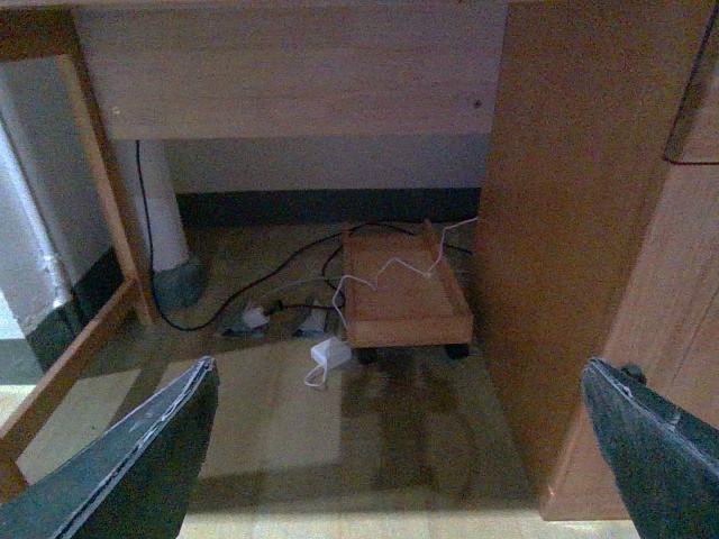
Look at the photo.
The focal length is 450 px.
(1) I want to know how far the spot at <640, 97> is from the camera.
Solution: around 403 millimetres
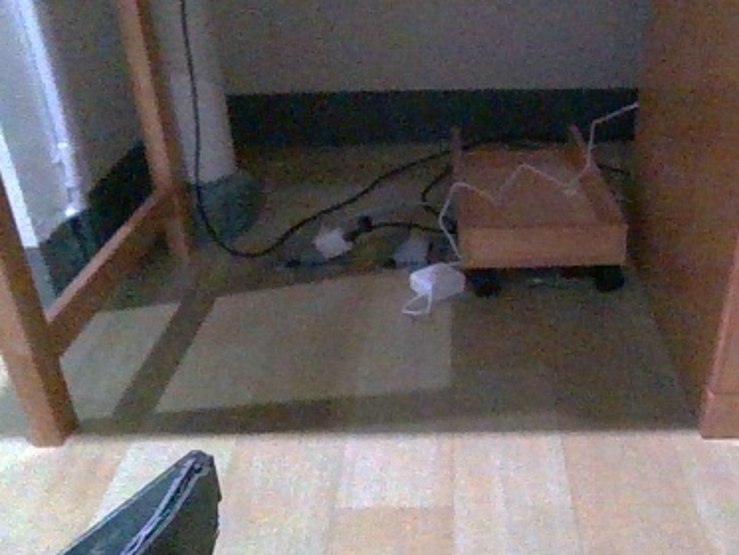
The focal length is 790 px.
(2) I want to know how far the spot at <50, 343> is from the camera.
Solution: around 932 millimetres
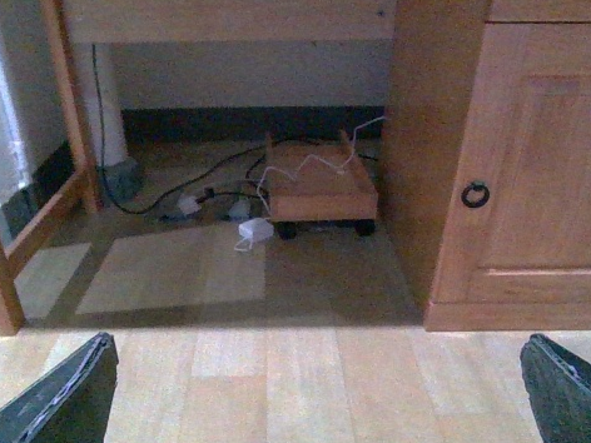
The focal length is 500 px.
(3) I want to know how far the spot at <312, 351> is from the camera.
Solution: around 866 millimetres
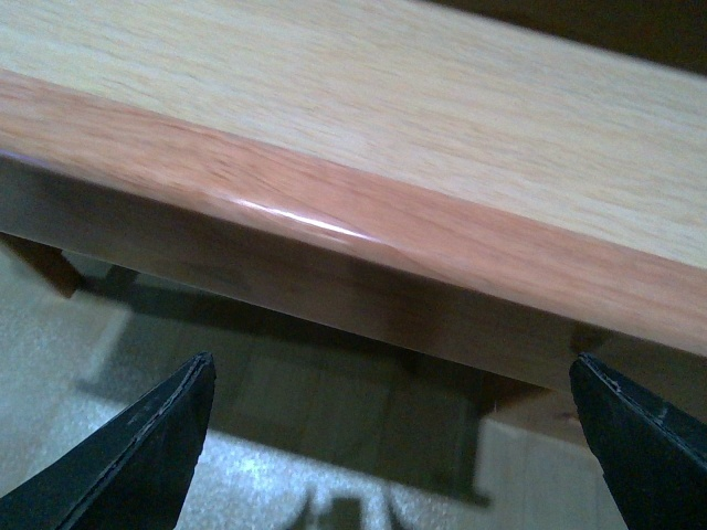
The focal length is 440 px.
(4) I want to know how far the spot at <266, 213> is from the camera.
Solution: around 90 millimetres
